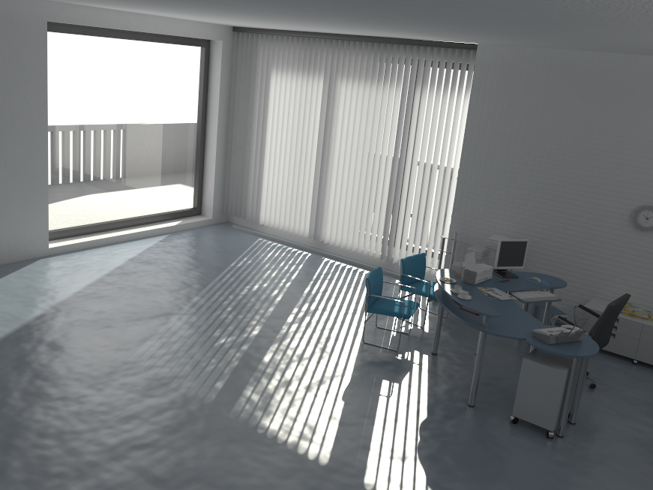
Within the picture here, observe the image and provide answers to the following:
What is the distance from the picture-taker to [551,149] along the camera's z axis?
25.7ft

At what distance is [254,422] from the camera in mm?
5317

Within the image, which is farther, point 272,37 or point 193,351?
point 272,37

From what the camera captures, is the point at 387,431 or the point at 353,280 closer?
the point at 387,431

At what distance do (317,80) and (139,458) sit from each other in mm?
6532

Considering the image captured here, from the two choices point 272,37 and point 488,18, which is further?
point 272,37

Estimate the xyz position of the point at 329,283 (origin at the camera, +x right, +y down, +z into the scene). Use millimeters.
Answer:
(39, 504, 8790)

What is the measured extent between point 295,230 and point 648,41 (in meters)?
6.19

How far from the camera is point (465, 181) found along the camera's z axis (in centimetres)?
851

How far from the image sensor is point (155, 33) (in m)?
9.37

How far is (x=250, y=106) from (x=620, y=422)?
276 inches

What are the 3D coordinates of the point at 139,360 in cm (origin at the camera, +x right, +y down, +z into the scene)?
(-172, 107, 612)

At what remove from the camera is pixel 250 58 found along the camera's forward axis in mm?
10364

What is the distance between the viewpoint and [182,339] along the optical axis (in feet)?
21.8

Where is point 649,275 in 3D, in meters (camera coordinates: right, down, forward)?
(3.57, 0.34, 7.42)

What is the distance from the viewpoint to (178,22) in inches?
375

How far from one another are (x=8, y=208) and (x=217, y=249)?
288cm

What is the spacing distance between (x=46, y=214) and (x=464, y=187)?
541cm

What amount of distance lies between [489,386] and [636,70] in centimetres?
376

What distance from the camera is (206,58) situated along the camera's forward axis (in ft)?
34.3

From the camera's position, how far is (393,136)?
916cm

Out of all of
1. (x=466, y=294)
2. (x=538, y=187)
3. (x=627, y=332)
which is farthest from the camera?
(x=538, y=187)

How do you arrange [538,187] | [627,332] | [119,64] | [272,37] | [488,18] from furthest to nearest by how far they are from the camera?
[272,37], [119,64], [538,187], [627,332], [488,18]
